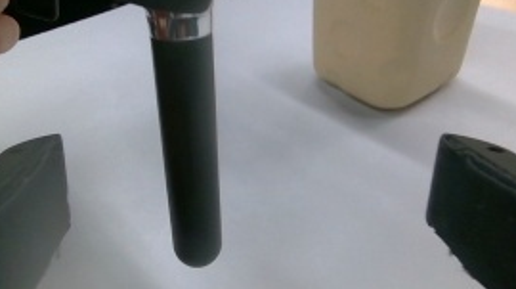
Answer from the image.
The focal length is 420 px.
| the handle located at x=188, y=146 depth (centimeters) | 11 |
